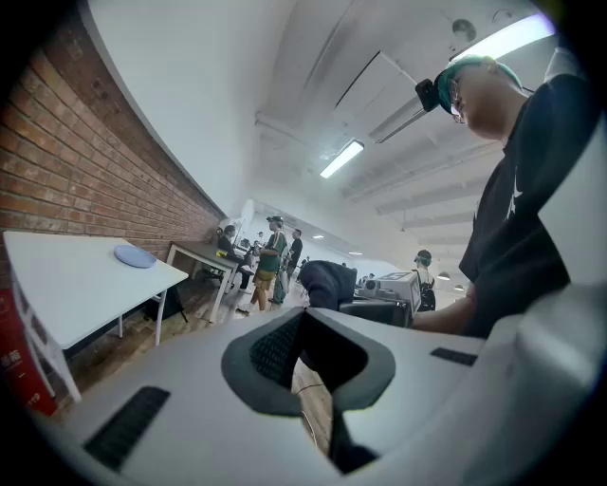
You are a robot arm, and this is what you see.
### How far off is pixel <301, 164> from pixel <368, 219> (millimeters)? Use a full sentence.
From pixel <368, 219> to pixel <301, 164> it is 2623 mm.

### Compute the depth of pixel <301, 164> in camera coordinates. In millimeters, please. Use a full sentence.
The distance between the lens and pixel <301, 164> is 3079 mm.

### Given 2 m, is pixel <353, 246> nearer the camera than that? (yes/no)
no

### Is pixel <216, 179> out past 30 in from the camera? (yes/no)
yes

